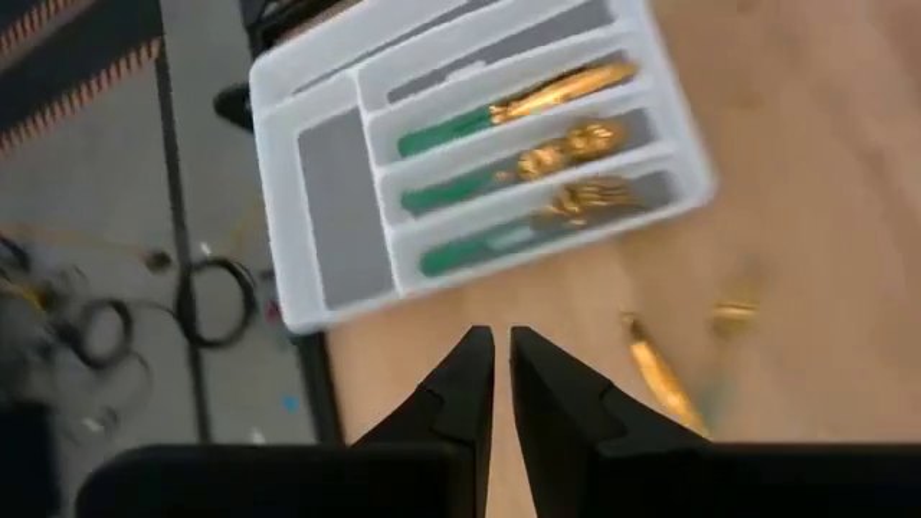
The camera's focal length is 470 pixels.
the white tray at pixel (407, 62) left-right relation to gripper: Left.
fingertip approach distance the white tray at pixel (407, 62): 40.8 cm.
